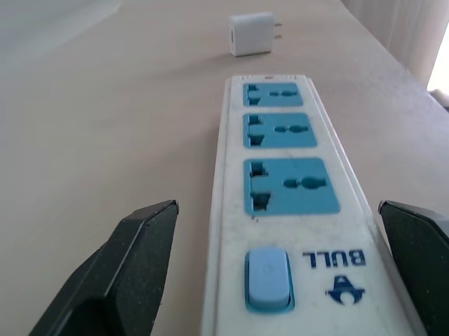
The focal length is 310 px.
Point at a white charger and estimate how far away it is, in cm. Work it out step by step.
Location: (251, 33)
Opposite edges: (229, 36), (273, 31)
Span in the image = √((273 − 229)² + (36 − 31)²) = 44 px
Actual span ≈ 4.6 cm
Depth = focal length × actual span ÷ span in the image = 310 × 4.6 ÷ 44 = 32.4 cm
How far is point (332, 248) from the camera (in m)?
0.091
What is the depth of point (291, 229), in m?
0.097
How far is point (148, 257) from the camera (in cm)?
7.8
